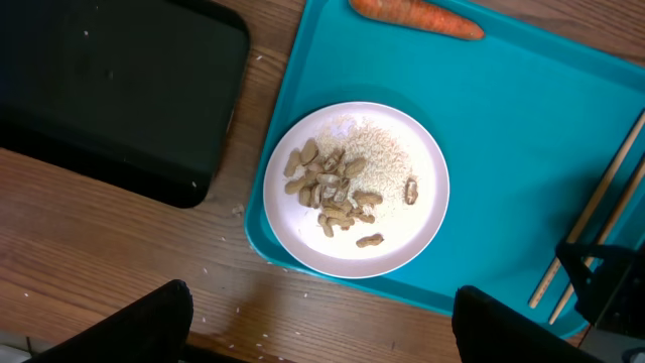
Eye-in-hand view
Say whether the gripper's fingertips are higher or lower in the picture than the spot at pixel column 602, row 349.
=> higher
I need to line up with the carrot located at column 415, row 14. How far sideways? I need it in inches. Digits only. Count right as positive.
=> +3.1
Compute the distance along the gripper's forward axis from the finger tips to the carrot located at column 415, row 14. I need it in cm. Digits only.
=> 24.6
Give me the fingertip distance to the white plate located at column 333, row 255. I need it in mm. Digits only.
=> 273
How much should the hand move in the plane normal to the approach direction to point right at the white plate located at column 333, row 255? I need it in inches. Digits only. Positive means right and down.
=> (+0.4, +6.3)
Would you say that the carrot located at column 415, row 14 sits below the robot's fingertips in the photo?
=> no
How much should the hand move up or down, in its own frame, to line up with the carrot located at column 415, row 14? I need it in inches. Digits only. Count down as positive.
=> -3.1
